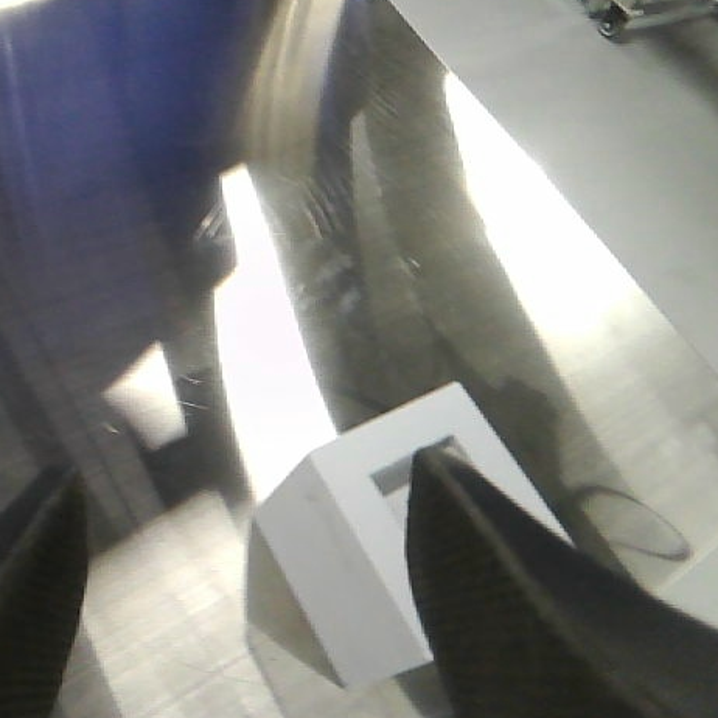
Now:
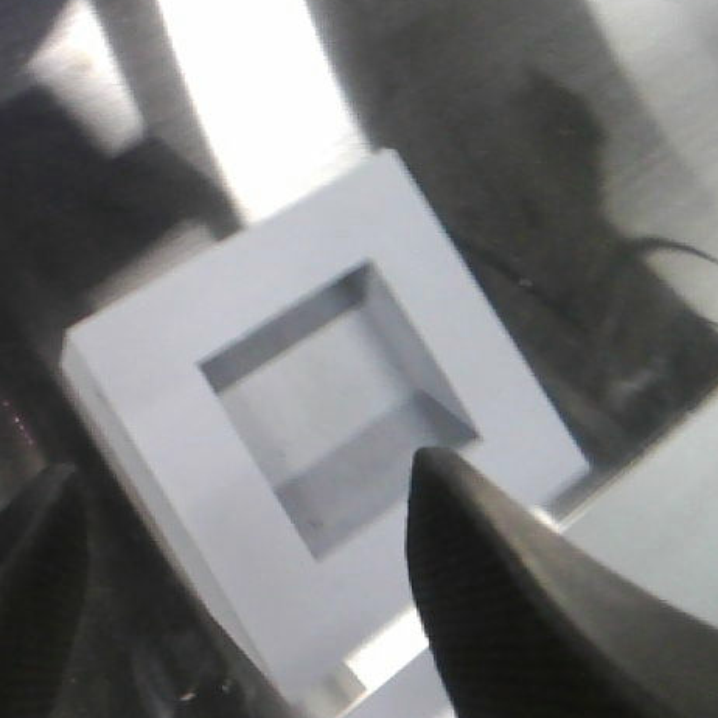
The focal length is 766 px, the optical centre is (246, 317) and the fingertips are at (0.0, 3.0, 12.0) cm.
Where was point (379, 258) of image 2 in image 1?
[457, 433]
